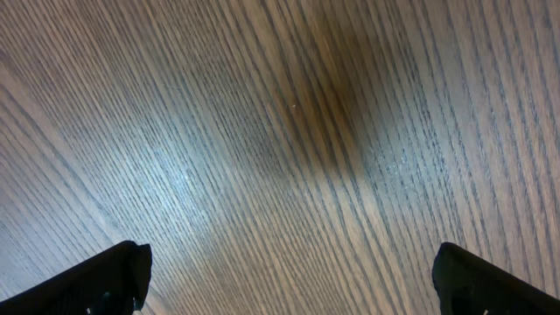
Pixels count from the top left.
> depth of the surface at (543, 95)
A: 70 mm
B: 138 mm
B: 138 mm
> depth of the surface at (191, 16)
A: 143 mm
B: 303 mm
A: 143 mm
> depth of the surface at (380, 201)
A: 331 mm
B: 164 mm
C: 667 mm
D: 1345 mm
B: 164 mm
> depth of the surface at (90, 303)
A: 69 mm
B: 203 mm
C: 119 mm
A: 69 mm
